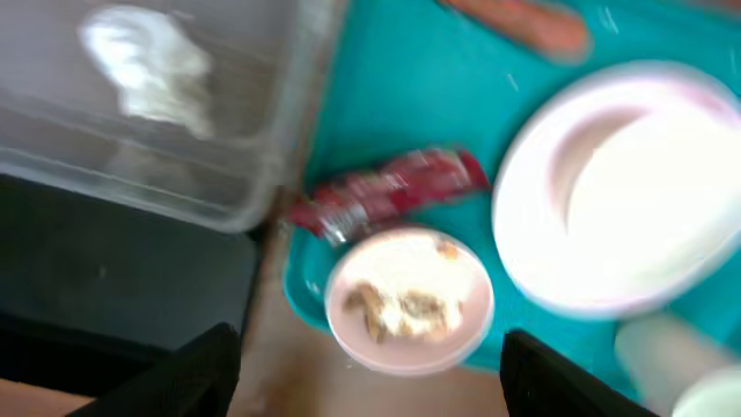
How far must the fingertips go to be at the wrapper seen at (388, 198), in centimeters? 17.4 centimeters
Aligning with the crumpled white tissue seen at (146, 64). Lateral correction? Vertical correction, in centimeters? 13.1 centimeters left, then 5.3 centimeters up
The gripper needs to line up with the bowl seen at (408, 302); what side-to-side move does that take, in centimeters? 2.9 centimeters right
Teleop check — nudging the hand 30 centimeters forward, would it still be short of the crumpled white tissue seen at (146, 64)? (Y/N) N
